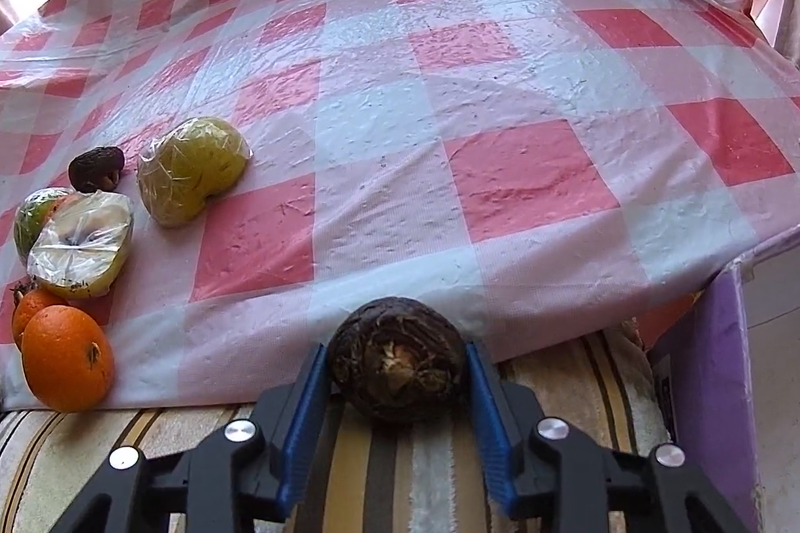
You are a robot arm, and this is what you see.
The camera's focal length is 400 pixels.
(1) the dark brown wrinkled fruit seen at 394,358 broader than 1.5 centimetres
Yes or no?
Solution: Yes
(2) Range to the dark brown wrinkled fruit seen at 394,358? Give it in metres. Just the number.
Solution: 0.101
